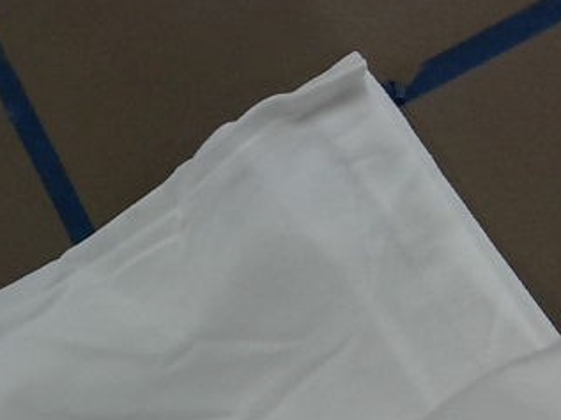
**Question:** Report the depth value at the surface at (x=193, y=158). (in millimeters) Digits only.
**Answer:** 290

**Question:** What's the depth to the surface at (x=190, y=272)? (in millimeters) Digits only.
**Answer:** 292

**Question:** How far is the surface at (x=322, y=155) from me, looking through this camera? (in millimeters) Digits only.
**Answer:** 285

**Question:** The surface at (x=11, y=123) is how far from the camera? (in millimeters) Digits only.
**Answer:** 301

